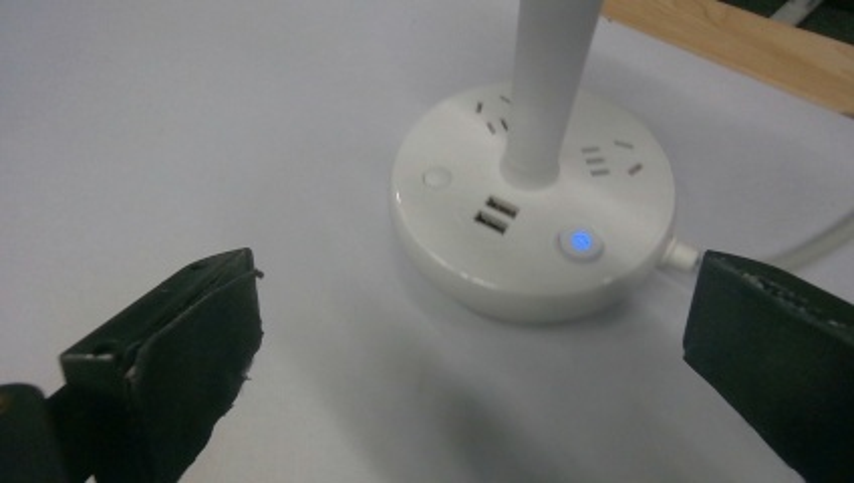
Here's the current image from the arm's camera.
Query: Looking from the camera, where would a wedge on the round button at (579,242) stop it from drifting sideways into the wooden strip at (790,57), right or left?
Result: right
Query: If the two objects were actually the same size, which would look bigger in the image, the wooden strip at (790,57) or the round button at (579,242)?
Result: the round button
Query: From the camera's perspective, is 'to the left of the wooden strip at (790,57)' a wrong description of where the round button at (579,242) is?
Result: no
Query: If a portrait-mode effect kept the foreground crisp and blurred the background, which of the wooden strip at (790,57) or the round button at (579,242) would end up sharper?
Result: the round button
